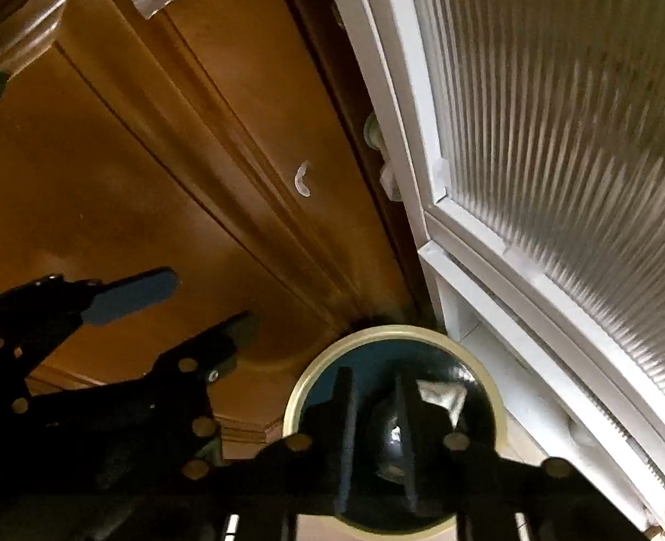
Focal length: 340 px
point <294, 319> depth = 317 mm
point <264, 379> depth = 357 mm
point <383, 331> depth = 369 mm
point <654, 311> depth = 77 mm
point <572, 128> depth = 73 mm
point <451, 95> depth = 112 mm
